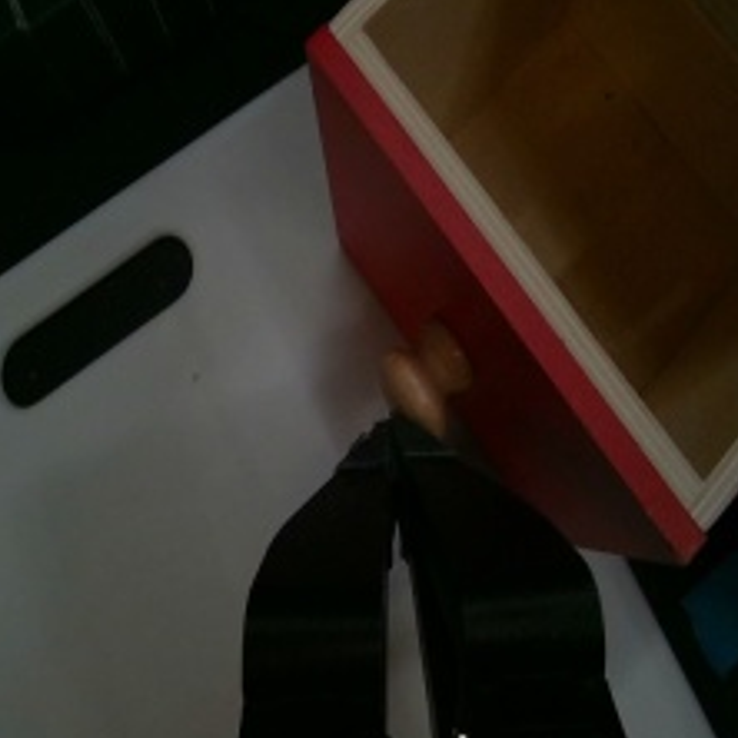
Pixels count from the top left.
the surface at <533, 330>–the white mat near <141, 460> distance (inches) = 5.6
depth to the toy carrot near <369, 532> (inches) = No toy carrot in view
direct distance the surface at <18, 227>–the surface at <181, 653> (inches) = 5.4
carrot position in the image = Not visible
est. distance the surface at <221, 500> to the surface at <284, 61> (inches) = 5.3
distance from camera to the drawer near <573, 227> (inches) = 7.3
